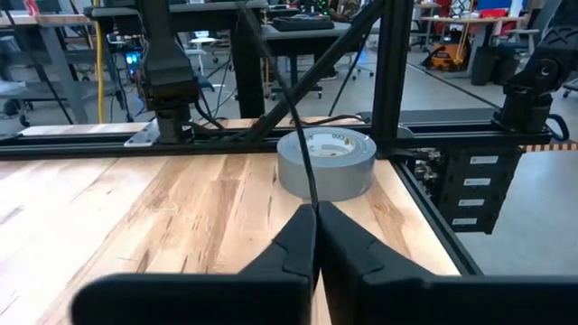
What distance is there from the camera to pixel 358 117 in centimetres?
63.3

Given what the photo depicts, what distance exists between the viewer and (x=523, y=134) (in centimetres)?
49.6

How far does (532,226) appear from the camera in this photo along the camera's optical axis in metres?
1.427

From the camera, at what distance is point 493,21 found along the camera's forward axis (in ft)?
11.540

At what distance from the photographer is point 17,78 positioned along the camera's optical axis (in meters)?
2.949

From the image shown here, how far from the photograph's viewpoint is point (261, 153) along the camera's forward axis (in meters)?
0.515

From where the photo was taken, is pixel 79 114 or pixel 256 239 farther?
pixel 79 114

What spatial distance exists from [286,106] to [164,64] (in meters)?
0.197

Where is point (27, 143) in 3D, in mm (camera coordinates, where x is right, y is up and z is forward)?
(-519, 42, 569)

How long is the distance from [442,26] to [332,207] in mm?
5492

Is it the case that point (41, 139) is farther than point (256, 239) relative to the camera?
Yes

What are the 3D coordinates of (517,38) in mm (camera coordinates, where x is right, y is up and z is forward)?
(2922, 1637, 3731)

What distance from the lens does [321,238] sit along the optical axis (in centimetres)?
8.8

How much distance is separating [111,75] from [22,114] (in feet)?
3.774

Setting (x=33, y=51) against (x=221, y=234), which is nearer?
(x=221, y=234)

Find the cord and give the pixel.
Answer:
(312, 200)

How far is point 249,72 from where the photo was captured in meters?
0.892

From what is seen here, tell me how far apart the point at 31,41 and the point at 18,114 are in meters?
0.922
